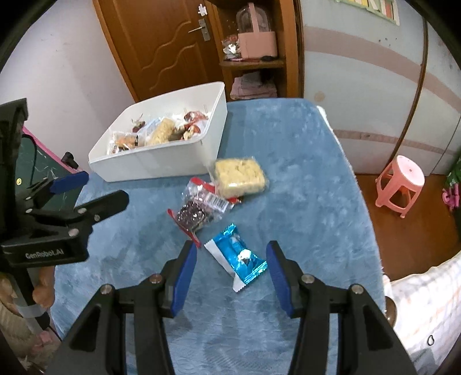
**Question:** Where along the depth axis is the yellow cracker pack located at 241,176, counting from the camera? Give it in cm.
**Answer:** 24.5 cm

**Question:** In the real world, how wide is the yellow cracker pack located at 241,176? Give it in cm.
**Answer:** 7.5 cm

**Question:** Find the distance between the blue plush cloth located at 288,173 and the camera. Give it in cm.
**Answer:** 27.7 cm

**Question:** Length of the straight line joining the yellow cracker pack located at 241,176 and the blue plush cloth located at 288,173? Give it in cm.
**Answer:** 8.7 cm

